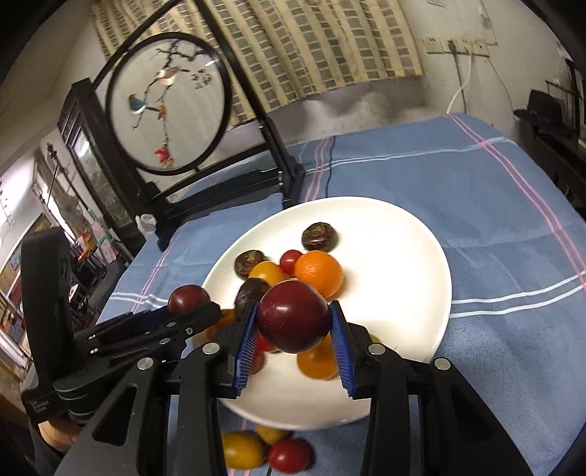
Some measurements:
**distance from camera to pixel 421,168? (in cm) No need to be exact.**
31 cm.

**Please tell me the depth of pixel 110,195 as seen from the camera. (in cm) No need to be exact.**
123 cm.

**What is the depth value of the black framed round screen located at 165,103? (in cm) No need to be exact.**
30 cm.

**Pixel 358,108 is how far from the camera? (in cm) No need to be exact.**
83 cm.

**Give me the direct distance from pixel 415,274 to the black framed round screen located at 165,103. (in cm) No need to be exact.**
46 cm.

